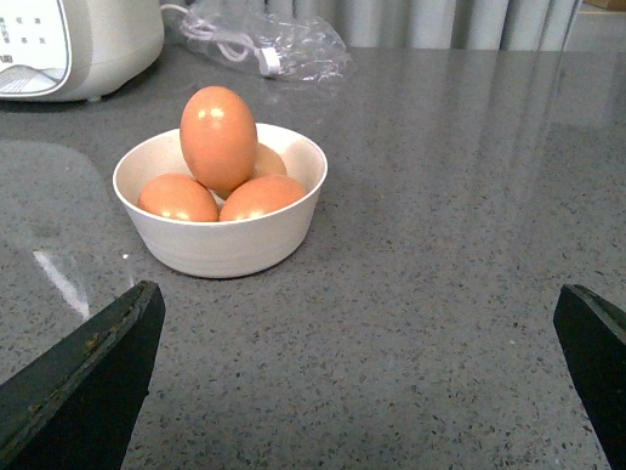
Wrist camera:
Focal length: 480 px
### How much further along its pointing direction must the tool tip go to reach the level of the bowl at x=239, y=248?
For the fingertips to be even with the bowl at x=239, y=248, the arm must advance 115 millimetres.

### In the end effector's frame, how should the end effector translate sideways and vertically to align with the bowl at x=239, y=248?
In the tool frame, pointing the fingers straight at the bowl at x=239, y=248 calls for a shift of 44 millimetres to the left and 75 millimetres down.

